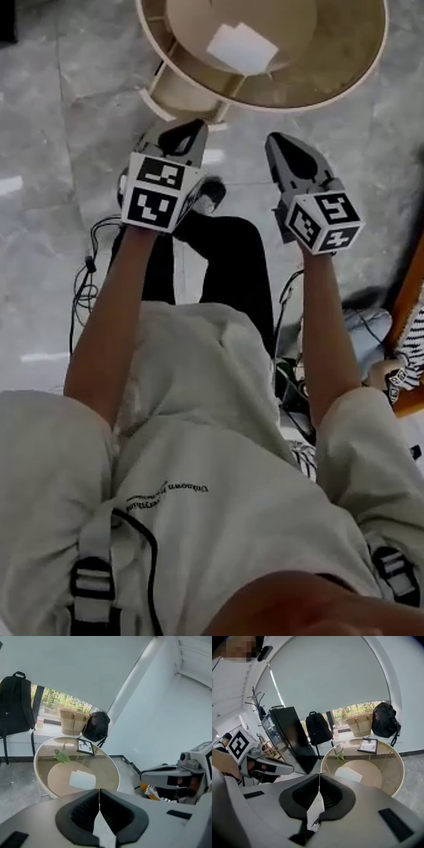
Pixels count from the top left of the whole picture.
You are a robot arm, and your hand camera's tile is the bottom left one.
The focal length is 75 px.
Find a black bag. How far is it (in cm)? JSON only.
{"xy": [97, 725], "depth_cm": 88.3}
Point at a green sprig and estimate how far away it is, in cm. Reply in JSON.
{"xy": [61, 756], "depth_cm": 43.6}
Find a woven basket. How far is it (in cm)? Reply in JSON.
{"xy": [73, 720], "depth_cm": 78.9}
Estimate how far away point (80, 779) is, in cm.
37.6
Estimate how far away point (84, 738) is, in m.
1.02
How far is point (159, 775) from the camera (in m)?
0.11
